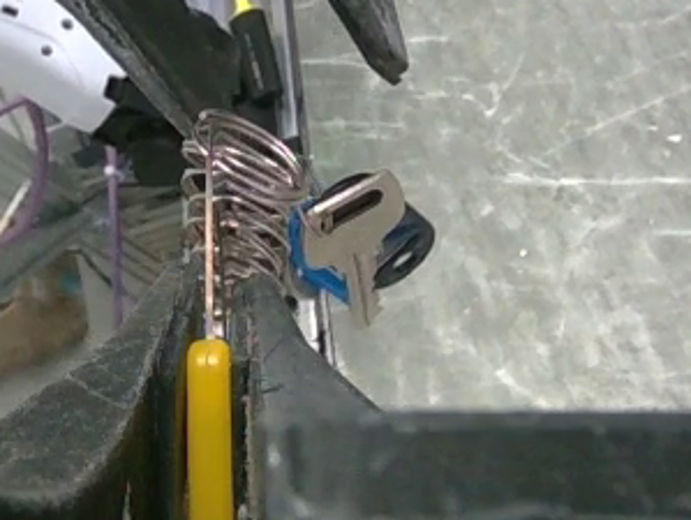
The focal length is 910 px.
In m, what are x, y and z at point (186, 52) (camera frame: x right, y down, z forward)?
(-0.033, -0.043, 0.182)

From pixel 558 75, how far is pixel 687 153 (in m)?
0.09

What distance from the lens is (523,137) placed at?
1.777 feet

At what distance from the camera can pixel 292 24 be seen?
64.1cm

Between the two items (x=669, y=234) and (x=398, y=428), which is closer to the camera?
(x=398, y=428)

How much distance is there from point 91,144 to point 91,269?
0.10 metres

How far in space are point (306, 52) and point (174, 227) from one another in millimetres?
153

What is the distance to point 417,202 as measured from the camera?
55.3 centimetres

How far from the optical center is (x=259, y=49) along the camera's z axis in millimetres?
611

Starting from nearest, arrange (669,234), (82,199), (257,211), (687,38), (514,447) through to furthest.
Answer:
1. (514,447)
2. (257,211)
3. (669,234)
4. (687,38)
5. (82,199)

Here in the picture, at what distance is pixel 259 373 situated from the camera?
0.324 feet

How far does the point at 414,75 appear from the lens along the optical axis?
1.916 ft

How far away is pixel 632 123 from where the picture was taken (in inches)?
20.46

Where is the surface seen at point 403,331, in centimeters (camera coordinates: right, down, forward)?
(3.1, 4.0, 52.7)

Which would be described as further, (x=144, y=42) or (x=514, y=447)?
(x=144, y=42)

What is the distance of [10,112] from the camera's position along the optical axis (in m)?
0.72

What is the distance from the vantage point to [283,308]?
0.404ft

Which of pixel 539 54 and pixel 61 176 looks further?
pixel 61 176

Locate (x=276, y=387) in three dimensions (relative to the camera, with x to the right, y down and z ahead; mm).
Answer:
(-7, 13, 94)

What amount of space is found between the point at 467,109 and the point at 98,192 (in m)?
0.28

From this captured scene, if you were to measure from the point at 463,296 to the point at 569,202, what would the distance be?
0.258 feet

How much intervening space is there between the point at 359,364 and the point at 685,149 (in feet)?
0.70

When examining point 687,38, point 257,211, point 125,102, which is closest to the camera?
point 257,211
